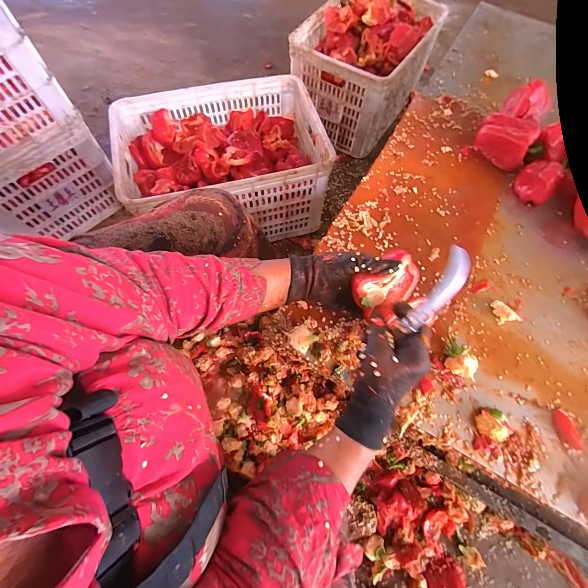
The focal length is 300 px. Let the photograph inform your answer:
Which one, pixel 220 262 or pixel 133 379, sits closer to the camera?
pixel 133 379

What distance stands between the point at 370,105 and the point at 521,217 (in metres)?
0.626

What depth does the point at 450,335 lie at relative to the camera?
1.486ft

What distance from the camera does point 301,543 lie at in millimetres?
247

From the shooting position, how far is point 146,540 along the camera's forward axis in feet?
0.666

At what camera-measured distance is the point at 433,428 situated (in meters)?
0.410

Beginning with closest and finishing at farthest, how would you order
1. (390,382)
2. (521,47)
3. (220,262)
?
1. (390,382)
2. (220,262)
3. (521,47)

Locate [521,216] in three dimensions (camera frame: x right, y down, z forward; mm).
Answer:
(431, -146, 562)

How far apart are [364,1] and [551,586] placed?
5.433 ft

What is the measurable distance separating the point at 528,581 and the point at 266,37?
83.56 inches

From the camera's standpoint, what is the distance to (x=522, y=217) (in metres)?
0.563

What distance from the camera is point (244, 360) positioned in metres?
0.735

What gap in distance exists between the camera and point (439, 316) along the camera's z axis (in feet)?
1.539

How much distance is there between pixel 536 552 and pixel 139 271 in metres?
0.983

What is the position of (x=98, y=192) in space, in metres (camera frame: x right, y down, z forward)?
(-0.589, -0.307, 0.894)

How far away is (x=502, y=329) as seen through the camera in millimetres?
468

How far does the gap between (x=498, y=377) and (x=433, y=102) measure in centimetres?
61.5

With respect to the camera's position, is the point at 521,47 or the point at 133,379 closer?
the point at 133,379

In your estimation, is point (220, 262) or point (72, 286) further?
point (220, 262)

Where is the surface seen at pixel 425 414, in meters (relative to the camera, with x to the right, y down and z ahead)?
(0.183, 0.167, 0.415)

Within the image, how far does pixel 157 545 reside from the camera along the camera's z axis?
0.207 m

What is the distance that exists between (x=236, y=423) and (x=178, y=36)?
171.6cm

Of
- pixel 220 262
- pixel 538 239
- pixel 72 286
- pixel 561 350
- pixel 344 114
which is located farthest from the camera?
pixel 344 114
